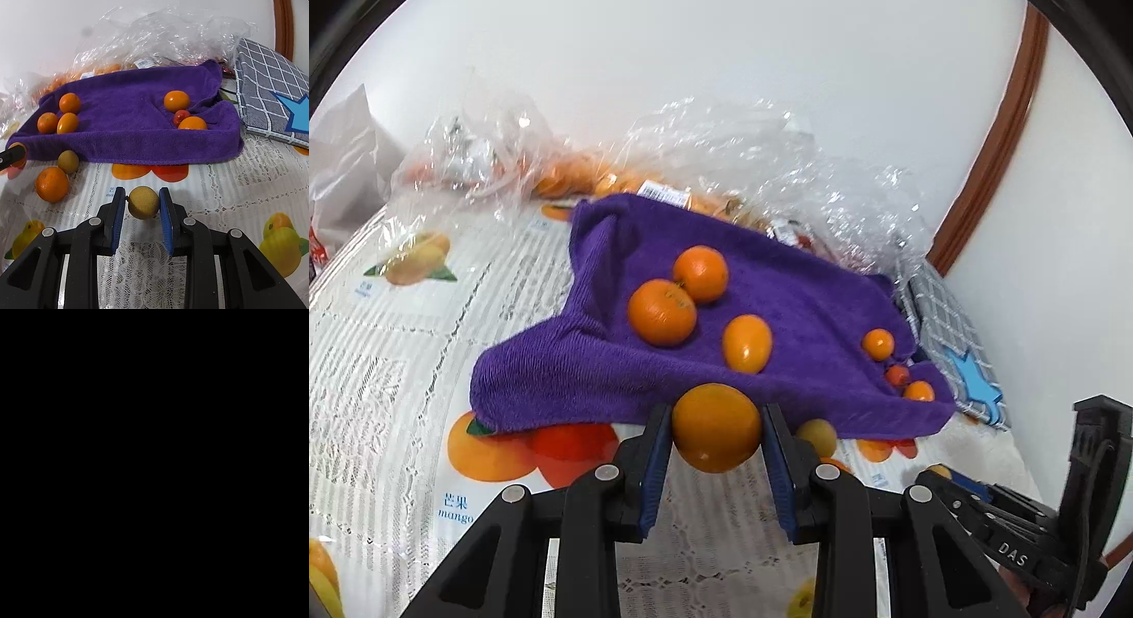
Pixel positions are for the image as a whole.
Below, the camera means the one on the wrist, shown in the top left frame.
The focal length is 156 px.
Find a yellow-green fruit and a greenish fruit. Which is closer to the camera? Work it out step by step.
Yellow-green fruit: pixel (144, 202), depth ≈ 10.5 cm
Greenish fruit: pixel (68, 161), depth ≈ 16.3 cm
Compare the depths: 10.5 < 16.3
Answer: yellow-green fruit
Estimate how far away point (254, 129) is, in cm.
15.3
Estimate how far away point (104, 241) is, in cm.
6.7
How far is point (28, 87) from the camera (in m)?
0.335
